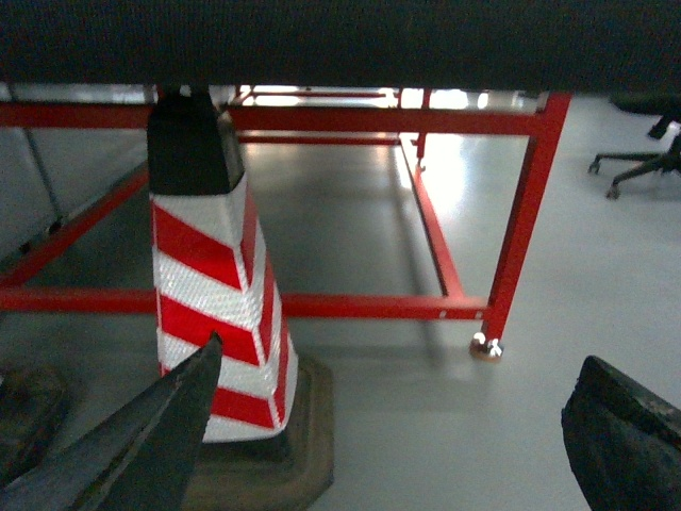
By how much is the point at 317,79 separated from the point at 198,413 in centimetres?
13.0

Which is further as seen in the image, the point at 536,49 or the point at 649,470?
the point at 536,49

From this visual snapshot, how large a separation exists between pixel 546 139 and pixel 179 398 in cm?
79.7

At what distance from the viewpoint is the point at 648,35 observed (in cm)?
15.6

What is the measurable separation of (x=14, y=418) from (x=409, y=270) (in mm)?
989

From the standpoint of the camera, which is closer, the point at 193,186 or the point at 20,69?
the point at 20,69

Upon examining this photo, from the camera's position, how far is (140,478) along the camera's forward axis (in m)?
0.068

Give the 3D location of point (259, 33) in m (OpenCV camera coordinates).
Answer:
(-0.031, -0.081, 0.149)

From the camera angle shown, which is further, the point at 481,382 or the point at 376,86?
the point at 481,382

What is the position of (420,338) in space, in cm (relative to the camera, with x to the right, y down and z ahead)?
(18.0, 18.4, 105.4)

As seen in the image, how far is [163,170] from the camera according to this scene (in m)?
0.516

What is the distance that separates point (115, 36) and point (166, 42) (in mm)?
18

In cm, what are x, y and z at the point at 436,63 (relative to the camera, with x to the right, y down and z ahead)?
(3.3, -7.5, 15.8)

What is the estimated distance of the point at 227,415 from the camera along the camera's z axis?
2.211 ft

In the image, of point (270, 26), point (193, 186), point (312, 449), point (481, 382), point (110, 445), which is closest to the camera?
point (110, 445)

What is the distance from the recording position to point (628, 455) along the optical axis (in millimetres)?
77

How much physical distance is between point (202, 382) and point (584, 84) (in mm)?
176

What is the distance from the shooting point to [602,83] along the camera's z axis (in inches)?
6.61

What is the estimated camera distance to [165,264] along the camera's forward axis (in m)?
0.561

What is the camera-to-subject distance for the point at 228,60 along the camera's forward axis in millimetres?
157

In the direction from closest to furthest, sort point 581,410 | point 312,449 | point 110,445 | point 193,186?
1. point 110,445
2. point 581,410
3. point 193,186
4. point 312,449

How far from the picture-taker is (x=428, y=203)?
1.375 m

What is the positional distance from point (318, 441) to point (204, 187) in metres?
0.507
